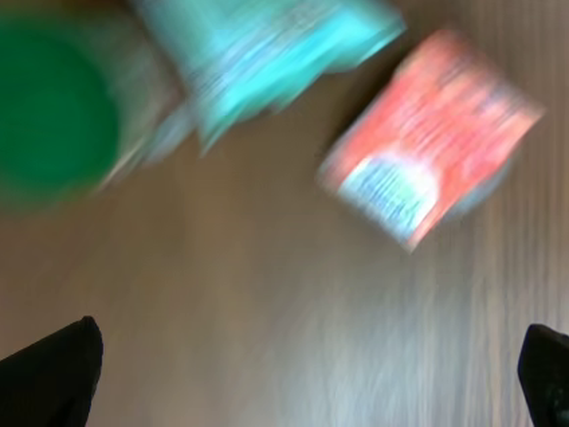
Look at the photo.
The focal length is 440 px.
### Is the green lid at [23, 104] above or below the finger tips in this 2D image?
The green lid at [23, 104] appears above the finger tips in the 2D image.

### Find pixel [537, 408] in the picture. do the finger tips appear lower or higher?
In the picture, the finger tips appear higher than pixel [537, 408].

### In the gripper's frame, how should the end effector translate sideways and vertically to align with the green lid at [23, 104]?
You'd move 10.0 cm to the left and 3.4 cm up.

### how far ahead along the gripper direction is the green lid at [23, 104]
Something like 7.5 cm.

